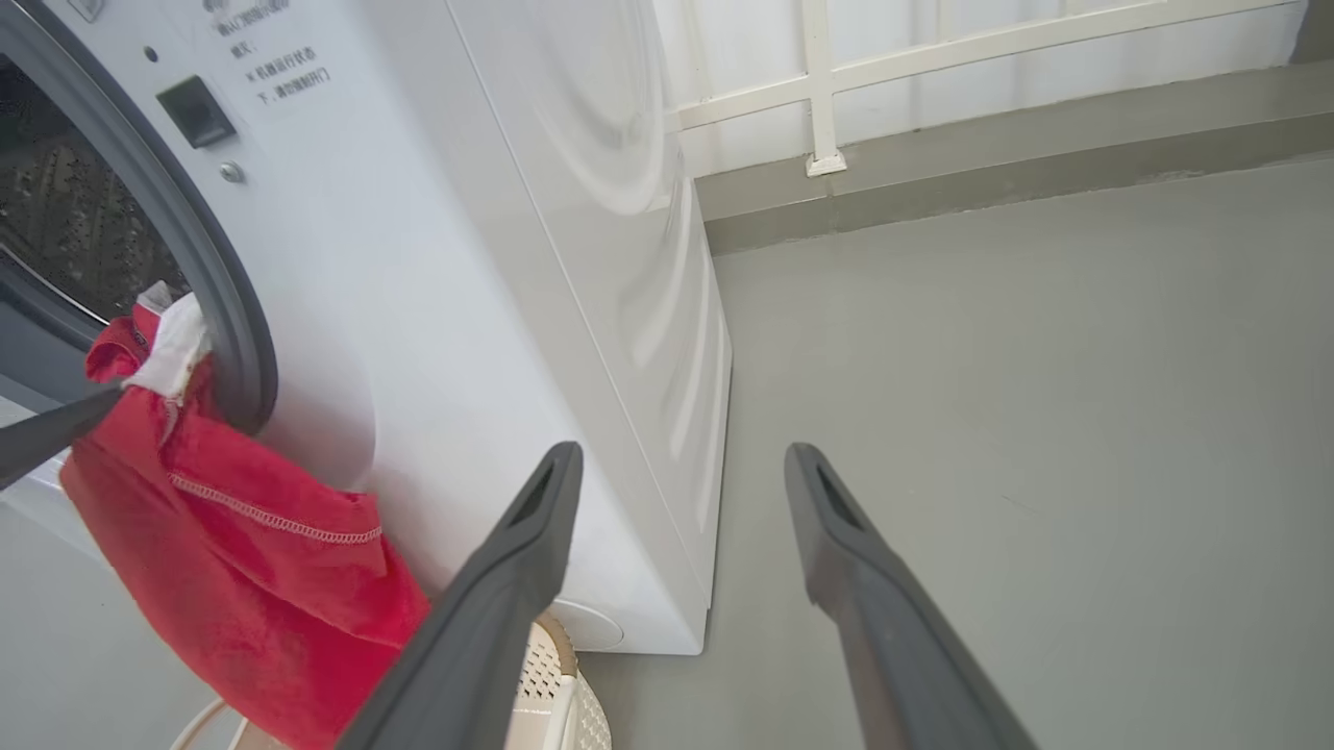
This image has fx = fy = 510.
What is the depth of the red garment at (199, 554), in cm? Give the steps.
True span ≈ 9.4 cm
Edges: (140, 608), (298, 465)
Span in the image = sqrt((298 - 140)^2 + (608 - 465)^2) = 213 px
Distance = focal length * true span / span in the image = 510 * 9.4 / 213 = 22.5 cm
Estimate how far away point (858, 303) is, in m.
0.639
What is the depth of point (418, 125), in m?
0.148
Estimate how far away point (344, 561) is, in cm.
27.1
